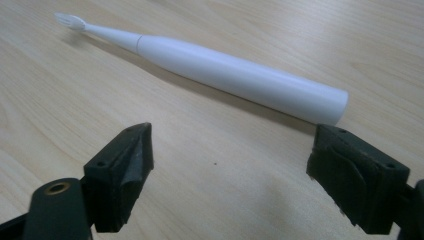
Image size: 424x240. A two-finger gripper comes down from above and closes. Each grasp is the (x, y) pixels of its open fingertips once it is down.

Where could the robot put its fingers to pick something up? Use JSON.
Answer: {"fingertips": [[180, 30], [198, 113]]}

